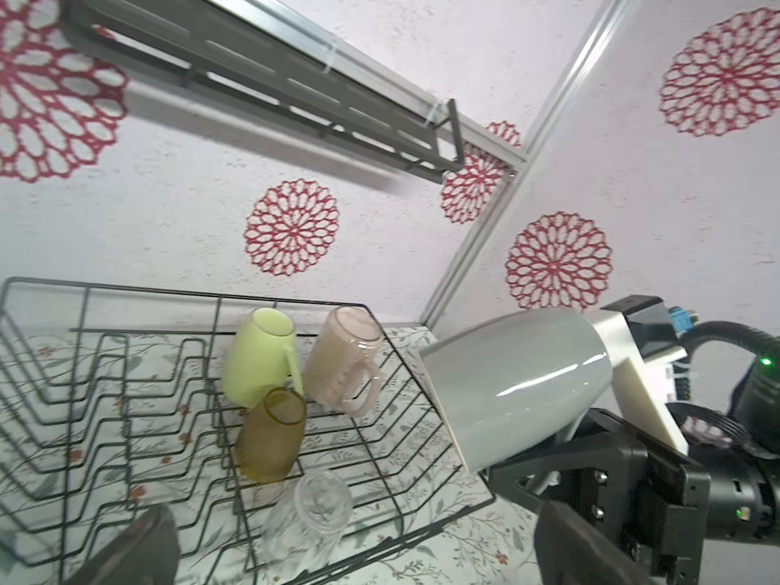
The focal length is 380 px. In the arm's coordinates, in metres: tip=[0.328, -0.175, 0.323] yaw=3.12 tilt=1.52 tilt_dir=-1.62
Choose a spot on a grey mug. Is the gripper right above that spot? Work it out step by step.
Grey mug: pixel (514, 386)
Where the gripper would land: below the picture
Gap right in the picture ≈ 0.101 m
Gap up in the picture ≈ 0.106 m
Picture right, in the arm's axes = (cos(yaw), sin(yaw)) = (cos(3.12), sin(3.12)) = (-1.000, 0.022)
Picture up, in the arm's axes = (-sin(yaw), cos(yaw)) = (-0.022, -1.000)
Move = gap right × picture right + gap up × picture up = 0.101 × (-1.000, 0.022) + 0.106 × (-0.022, -1.000) = (-0.103, -0.104) m
Target = tip + move = (0.328, -0.175) + (-0.103, -0.104) = (0.225, -0.279) m
Distance to move = √((-0.103)² + (-0.104)²) = 0.146 m
Lined up (within 0.02 m)? 0.146 ≥ 0.02, so no
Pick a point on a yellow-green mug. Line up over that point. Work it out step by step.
Yellow-green mug: pixel (260, 357)
Where the gripper would land: below the picture
Gap right in the picture ≈ -0.033 m
Gap up in the picture ≈ 0.314 m
Picture right, in the arm's axes = (cos(yaw), sin(yaw)) = (cos(3.12), sin(3.12)) = (-1.000, 0.022)
Picture up, in the arm's axes = (-sin(yaw), cos(yaw)) = (-0.022, -1.000)
Move = gap right × picture right + gap up × picture up = -0.033 × (-1.000, 0.022) + 0.314 × (-0.022, -1.000) = (0.026, -0.315) m
Target = tip + move = (0.328, -0.175) + (0.026, -0.315) = (0.354, -0.490) m
Distance to move = √(0.026² + (-0.315)²) = 0.316 m
Lined up before the move (within 0.02 m)? 0.316 ≥ 0.02, so no
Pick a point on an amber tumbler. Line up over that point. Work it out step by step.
Amber tumbler: pixel (270, 435)
Where the gripper would land: below the picture
Gap right in the picture ≈ 0.004 m
Gap up in the picture ≈ 0.230 m
Picture right, in the arm's axes = (cos(yaw), sin(yaw)) = (cos(3.12), sin(3.12)) = (-1.000, 0.022)
Picture up, in the arm's axes = (-sin(yaw), cos(yaw)) = (-0.022, -1.000)
Move = gap right × picture right + gap up × picture up = 0.004 × (-1.000, 0.022) + 0.230 × (-0.022, -1.000) = (-0.009, -0.230) m
Target = tip + move = (0.328, -0.175) + (-0.009, -0.230) = (0.319, -0.405) m
Distance to move = √((-0.009)² + (-0.230)²) = 0.230 m
Lined up before the move (within 0.02 m)? 0.230 ≥ 0.02, so no
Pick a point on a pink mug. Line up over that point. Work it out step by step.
Pink mug: pixel (344, 357)
Where the gripper would land: below the picture
Gap right in the picture ≈ 0.071 m
Gap up in the picture ≈ 0.356 m
Picture right, in the arm's axes = (cos(yaw), sin(yaw)) = (cos(3.12), sin(3.12)) = (-1.000, 0.022)
Picture up, in the arm's axes = (-sin(yaw), cos(yaw)) = (-0.022, -1.000)
Move = gap right × picture right + gap up × picture up = 0.071 × (-1.000, 0.022) + 0.356 × (-0.022, -1.000) = (-0.079, -0.354) m
Target = tip + move = (0.328, -0.175) + (-0.079, -0.354) = (0.249, -0.529) m
Distance to move = √((-0.079)² + (-0.354)²) = 0.363 m
Lined up before the move (within 0.02 m)? 0.363 ≥ 0.02, so no
